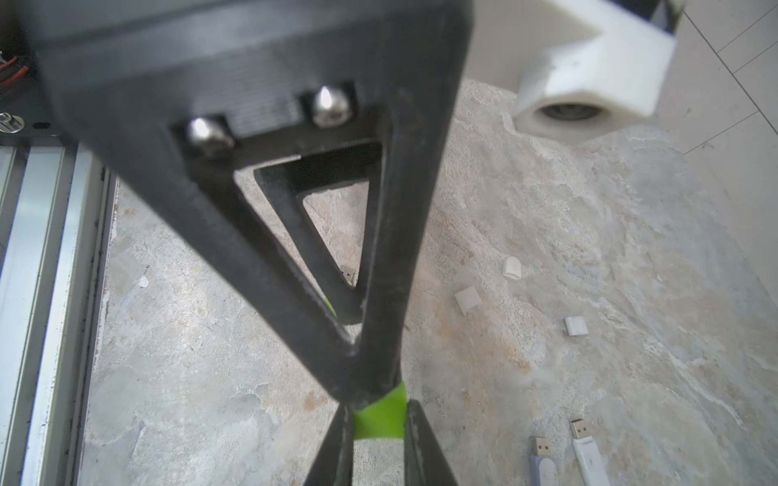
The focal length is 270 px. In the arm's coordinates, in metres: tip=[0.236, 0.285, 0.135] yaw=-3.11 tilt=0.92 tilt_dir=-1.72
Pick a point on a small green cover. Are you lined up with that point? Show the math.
Small green cover: at (379, 416)
Spot straight below the gripper: (379, 412)
Gap right in the image ≈ -0.002 m
Gap up in the image ≈ 0.000 m
Image right, in the arm's axes = (cos(yaw), sin(yaw)) = (cos(-3.11), sin(-3.11)) = (-1.000, -0.032)
Image up, in the arm's axes = (-sin(yaw), cos(yaw)) = (0.032, -1.000)
Move = gap right × image right + gap up × image up = -0.002 × (-1.000, -0.032) + 0.000 × (0.032, -1.000) = (0.002, 0.000) m
Goal = tip + move = (0.236, 0.285) + (0.002, 0.000) = (0.238, 0.285) m
Length of the move = √(0.002² + 0.000²) = 0.002 m
Lined up (within 0.02 m)? 0.002 < 0.02, so yes
